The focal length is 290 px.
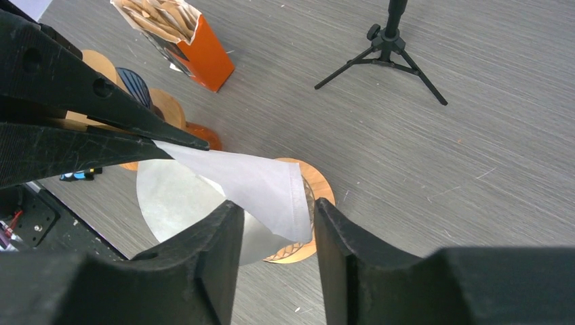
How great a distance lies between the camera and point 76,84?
10.8cm

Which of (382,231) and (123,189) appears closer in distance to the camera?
(382,231)

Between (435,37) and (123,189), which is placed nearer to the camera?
(435,37)

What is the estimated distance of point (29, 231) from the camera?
0.503 meters

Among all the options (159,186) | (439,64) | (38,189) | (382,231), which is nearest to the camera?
(159,186)

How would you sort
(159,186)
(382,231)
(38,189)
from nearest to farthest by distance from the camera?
(159,186)
(382,231)
(38,189)

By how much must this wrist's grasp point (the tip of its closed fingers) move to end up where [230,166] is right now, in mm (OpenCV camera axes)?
(-25, -18, 6)

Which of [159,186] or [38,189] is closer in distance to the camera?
[159,186]

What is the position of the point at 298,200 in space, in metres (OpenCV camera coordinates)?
(0.007, 0.017, 0.146)

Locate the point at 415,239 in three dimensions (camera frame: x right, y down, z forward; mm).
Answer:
(176, 98, 390)

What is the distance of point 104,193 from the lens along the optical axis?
1.632 feet

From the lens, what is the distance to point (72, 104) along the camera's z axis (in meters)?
0.109

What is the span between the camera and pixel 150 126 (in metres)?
0.147

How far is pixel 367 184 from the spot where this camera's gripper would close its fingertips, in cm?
29.3

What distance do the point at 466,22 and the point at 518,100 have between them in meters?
0.138

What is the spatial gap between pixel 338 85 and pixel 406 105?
0.105 m

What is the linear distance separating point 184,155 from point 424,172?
35.0cm

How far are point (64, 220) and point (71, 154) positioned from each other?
49.5 centimetres

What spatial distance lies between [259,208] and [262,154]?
32.0cm

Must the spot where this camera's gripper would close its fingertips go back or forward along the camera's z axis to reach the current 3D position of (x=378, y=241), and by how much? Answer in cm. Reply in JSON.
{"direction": "back", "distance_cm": 6.3}

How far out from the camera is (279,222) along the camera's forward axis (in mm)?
135

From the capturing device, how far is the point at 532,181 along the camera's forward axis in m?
0.376

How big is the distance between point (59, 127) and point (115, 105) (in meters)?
0.025

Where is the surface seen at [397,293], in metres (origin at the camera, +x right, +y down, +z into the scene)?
(0.018, 0.021, 0.047)

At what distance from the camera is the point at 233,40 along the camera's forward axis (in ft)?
1.658

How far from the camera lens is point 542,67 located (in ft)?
1.310

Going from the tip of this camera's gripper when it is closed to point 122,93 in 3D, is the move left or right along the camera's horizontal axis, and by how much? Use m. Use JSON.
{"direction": "left", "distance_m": 0.069}
